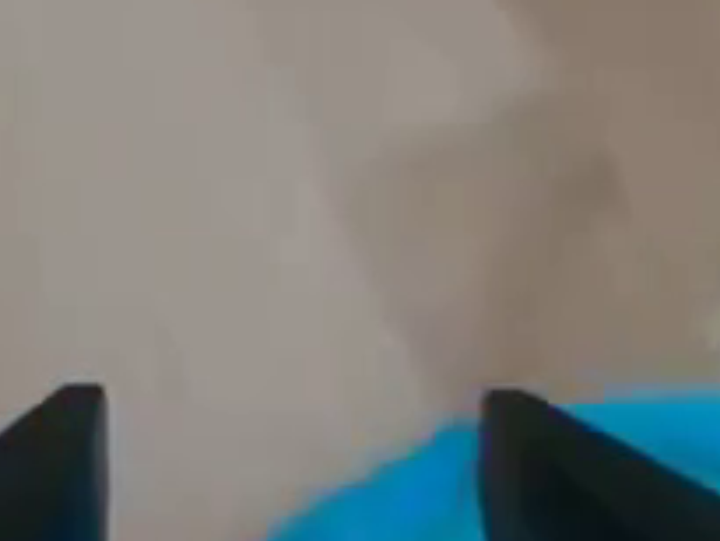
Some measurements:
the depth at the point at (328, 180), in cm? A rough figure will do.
20 cm

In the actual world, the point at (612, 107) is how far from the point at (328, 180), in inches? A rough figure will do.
2 in

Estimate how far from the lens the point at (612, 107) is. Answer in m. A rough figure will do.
0.21 m

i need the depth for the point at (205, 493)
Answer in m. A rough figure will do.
0.18 m

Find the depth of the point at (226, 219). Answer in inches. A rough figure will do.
8 in

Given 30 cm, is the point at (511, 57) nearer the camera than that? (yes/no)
yes

